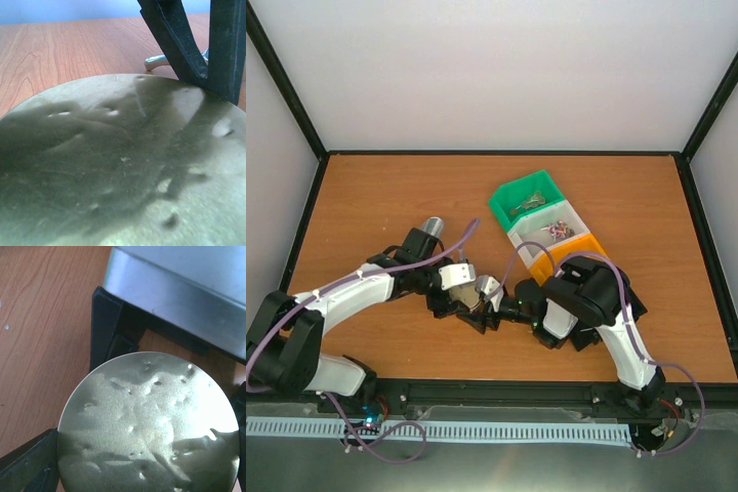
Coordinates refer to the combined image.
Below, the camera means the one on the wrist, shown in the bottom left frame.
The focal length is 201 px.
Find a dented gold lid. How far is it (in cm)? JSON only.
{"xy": [149, 425], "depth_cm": 8.8}
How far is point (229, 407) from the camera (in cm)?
8.9
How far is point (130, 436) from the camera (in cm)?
8.7
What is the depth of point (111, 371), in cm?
9.4
